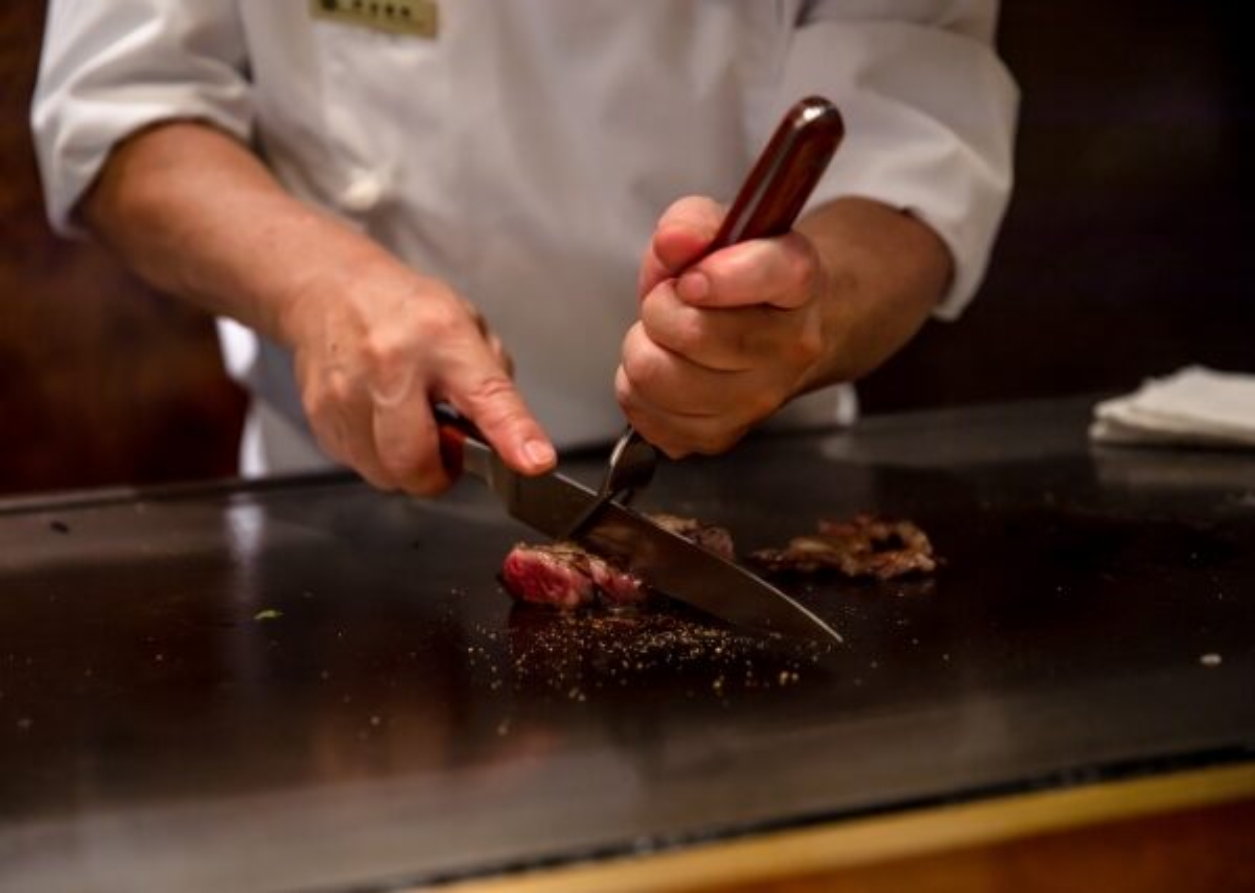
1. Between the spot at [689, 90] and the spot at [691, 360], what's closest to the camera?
The closer one is the spot at [691, 360].
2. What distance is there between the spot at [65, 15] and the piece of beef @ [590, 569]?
~0.55 meters
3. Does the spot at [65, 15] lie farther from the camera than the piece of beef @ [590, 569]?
yes
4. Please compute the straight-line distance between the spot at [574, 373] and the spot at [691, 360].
About 0.37 meters apart.
